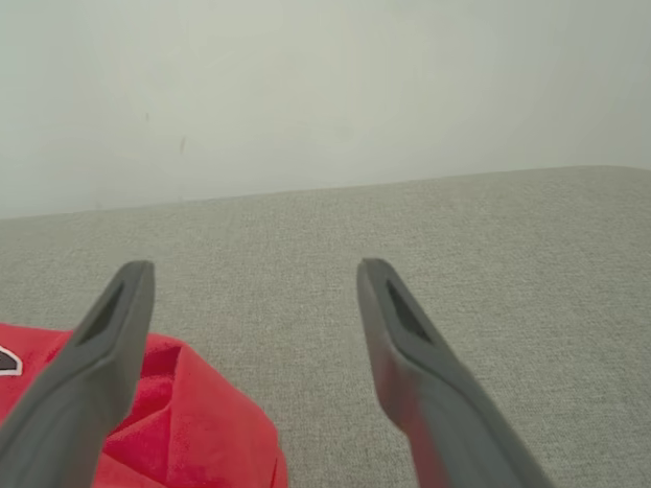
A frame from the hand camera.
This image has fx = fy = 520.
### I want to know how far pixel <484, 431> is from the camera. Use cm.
Maybe 7.4 centimetres.

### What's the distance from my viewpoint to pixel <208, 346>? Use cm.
26.6 centimetres.

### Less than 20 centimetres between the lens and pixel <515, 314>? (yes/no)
No

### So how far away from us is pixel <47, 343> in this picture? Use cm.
I'd say 22.8 centimetres.

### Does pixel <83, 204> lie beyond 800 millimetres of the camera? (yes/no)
No

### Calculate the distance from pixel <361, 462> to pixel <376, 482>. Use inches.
Approximately 0.4 inches.

